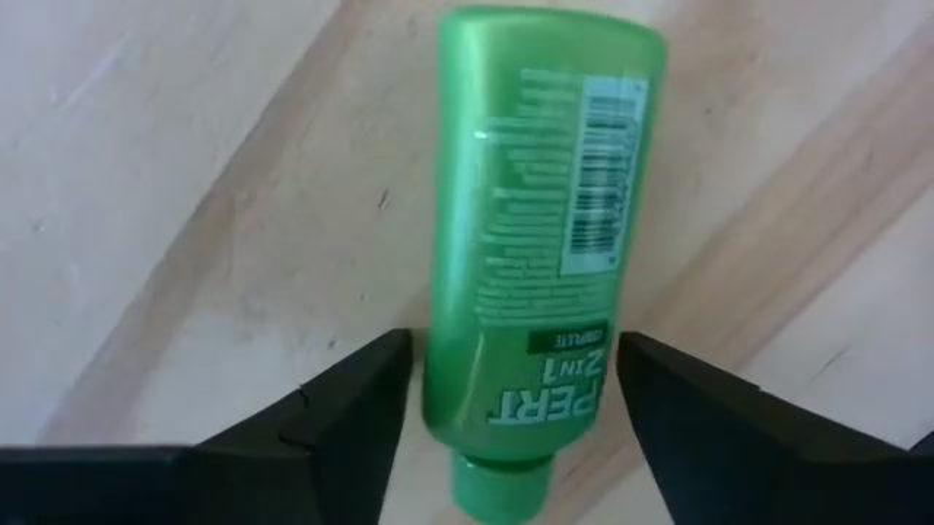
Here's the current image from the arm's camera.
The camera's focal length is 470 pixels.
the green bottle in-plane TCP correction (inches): right 0.1, then up 1.3
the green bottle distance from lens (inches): 3.1
